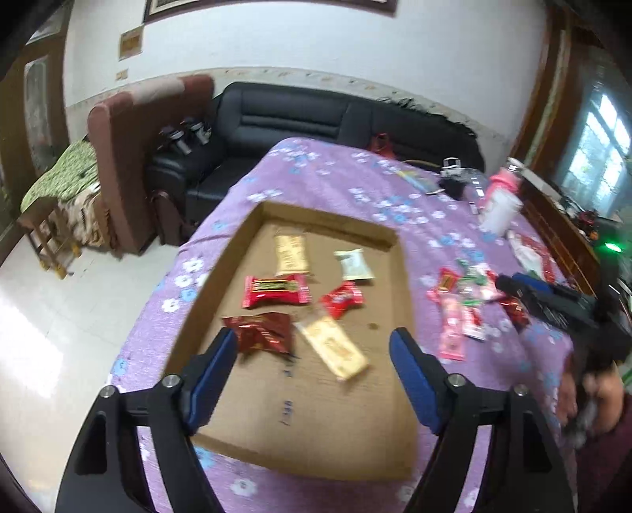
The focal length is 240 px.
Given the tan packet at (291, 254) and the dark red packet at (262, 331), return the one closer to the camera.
the dark red packet

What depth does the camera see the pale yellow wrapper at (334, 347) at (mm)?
217 mm

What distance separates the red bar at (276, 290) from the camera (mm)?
244 mm

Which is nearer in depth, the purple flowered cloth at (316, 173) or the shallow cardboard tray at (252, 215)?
the shallow cardboard tray

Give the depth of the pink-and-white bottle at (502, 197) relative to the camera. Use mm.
426 mm

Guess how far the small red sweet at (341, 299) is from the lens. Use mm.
255 mm

